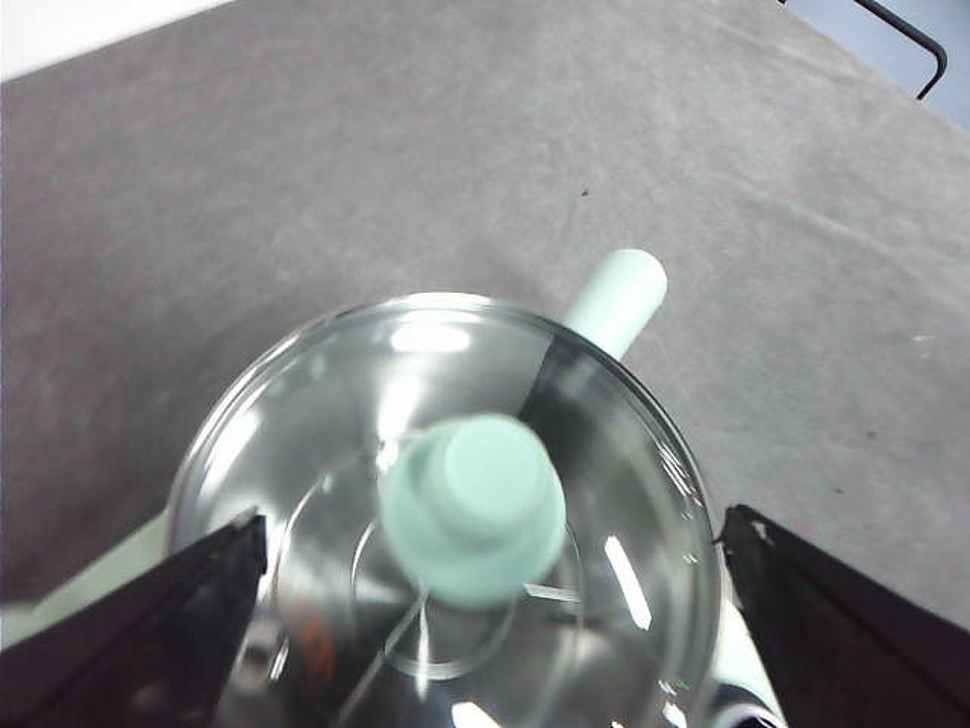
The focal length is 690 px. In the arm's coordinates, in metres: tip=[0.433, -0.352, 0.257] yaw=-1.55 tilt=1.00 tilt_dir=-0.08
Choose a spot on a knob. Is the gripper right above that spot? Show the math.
Knob: at (473, 508)
Spot straight below the gripper: (449, 659)
Offset right in the image ≈ -0.001 m
Offset up in the image ≈ 0.019 m
Image right, in the arm's axes = (cos(yaw), sin(yaw)) = (cos(-1.55), sin(-1.55)) = (0.021, -1.000)
Image up, in the arm's axes = (-sin(yaw), cos(yaw)) = (1.000, 0.021)
Move = offset right × image right + offset up × image up = -0.001 × (0.021, -1.000) + 0.019 × (1.000, 0.021) = (0.019, 0.001) m
Target = tip + move = (0.433, -0.352) + (0.019, 0.001) = (0.452, -0.351) m
Length of the move = √(0.019² + 0.001²) = 0.019 m
Lined up (within 0.02 m)? 0.019 < 0.02, so yes
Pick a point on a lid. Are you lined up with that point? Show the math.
Lid: at (441, 517)
Spot straight below the gripper: (449, 659)
Offset right in the image ≈ -0.008 m
Offset up in the image ≈ 0.020 m
Image right, in the arm's axes = (cos(yaw), sin(yaw)) = (cos(-1.55), sin(-1.55)) = (0.021, -1.000)
Image up, in the arm's axes = (-sin(yaw), cos(yaw)) = (1.000, 0.021)
Move = offset right × image right + offset up × image up = -0.008 × (0.021, -1.000) + 0.020 × (1.000, 0.021) = (0.020, 0.008) m
Target = tip + move = (0.433, -0.352) + (0.020, 0.008) = (0.453, -0.344) m
Length of the move = √(0.020² + 0.008²) = 0.022 m
Lined up (within 0.02 m)? 0.022 ≥ 0.02, so no
